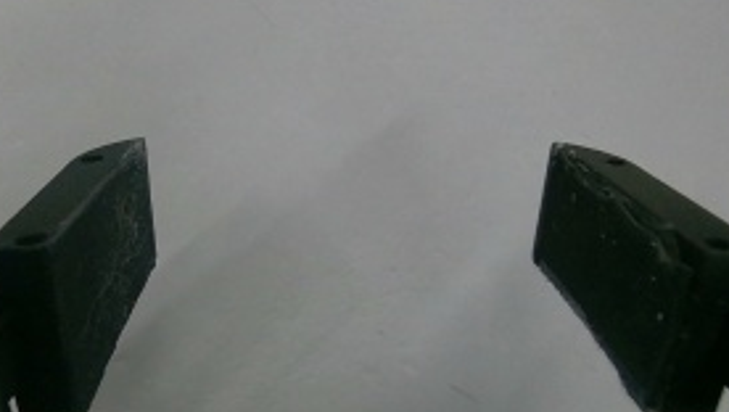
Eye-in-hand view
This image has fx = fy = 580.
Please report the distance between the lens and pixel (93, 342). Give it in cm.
About 8.0 cm
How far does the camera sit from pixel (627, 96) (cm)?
About 17.2 cm
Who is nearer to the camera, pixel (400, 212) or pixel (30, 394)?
Pixel (30, 394)
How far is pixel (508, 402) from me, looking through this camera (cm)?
About 13.4 cm
